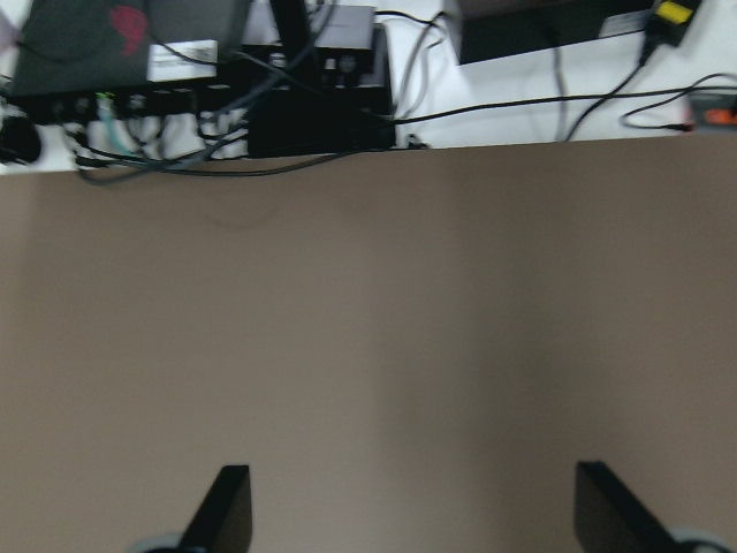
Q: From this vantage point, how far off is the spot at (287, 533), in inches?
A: 15.2 in
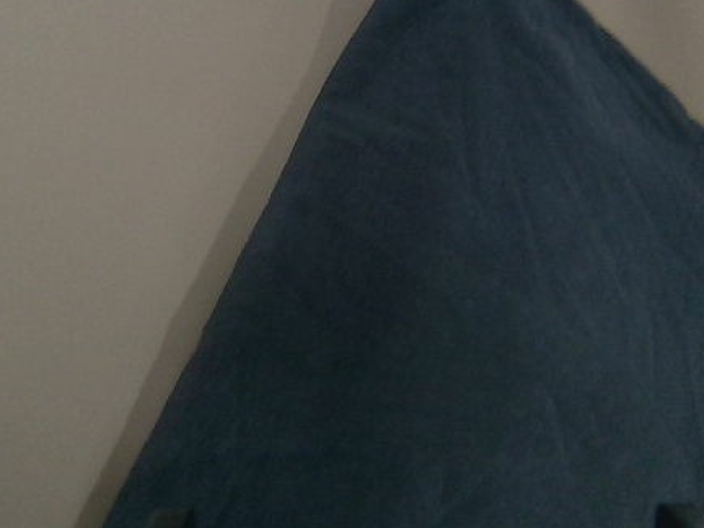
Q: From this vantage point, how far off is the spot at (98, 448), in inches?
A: 10.1 in
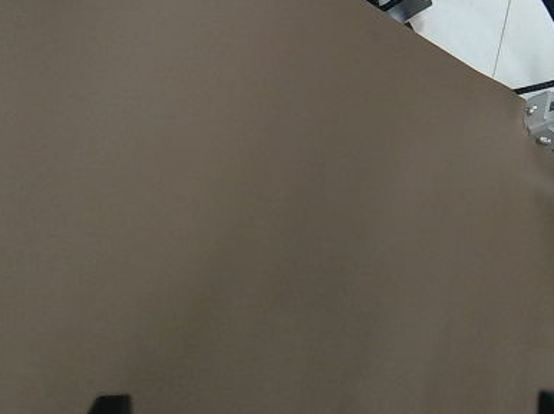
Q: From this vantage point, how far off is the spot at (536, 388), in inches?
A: 18.0 in
